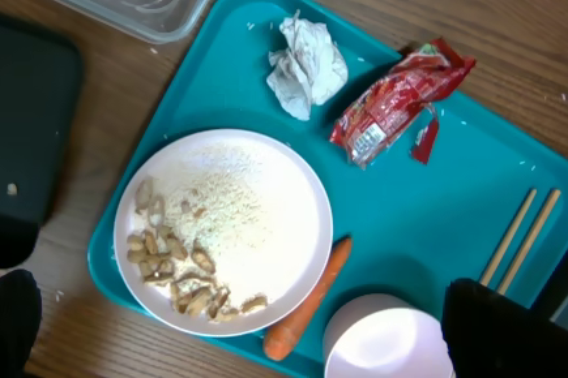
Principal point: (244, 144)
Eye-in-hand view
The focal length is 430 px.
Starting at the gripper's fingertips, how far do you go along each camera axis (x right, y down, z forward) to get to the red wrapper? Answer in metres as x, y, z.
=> (0.151, -0.088, 0.258)
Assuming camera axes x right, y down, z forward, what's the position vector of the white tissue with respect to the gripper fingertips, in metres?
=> (0.053, -0.086, 0.232)
